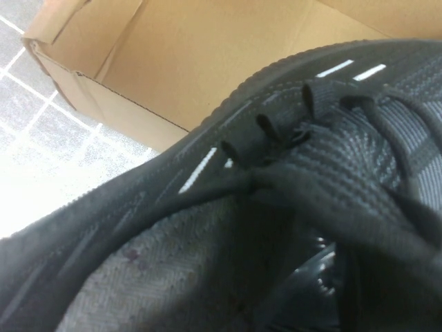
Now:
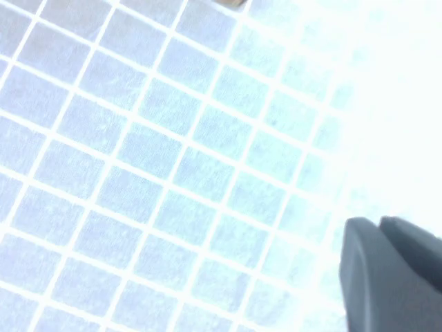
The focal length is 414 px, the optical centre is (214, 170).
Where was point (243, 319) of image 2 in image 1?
out of view
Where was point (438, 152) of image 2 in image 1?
out of view
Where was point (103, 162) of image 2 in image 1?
out of view
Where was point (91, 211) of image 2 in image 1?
out of view
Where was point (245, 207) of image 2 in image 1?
out of view
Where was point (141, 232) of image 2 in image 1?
out of view
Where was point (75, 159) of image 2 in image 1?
out of view
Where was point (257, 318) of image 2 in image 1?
out of view
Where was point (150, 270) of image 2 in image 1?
out of view
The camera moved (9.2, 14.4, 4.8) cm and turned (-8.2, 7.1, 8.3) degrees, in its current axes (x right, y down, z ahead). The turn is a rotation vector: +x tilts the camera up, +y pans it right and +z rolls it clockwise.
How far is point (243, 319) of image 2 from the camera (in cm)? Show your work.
Match in image 1: out of view, so can't triangulate
Estimated depth ≈ 34.4 cm
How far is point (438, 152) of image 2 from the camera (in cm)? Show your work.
Match in image 1: out of view, so can't triangulate
Estimated depth ≈ 39.3 cm
